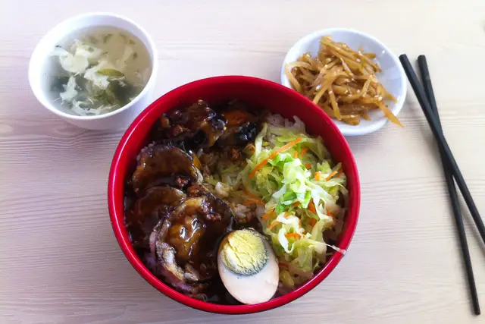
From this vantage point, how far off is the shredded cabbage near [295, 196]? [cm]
46.4 centimetres.
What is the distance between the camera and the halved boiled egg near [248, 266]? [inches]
17.9 inches.
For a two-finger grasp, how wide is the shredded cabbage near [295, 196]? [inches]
2.8 inches.
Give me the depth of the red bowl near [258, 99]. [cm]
50.6 centimetres.
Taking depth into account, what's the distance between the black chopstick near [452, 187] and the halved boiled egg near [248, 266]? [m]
0.194 metres.
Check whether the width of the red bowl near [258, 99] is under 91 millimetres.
No.
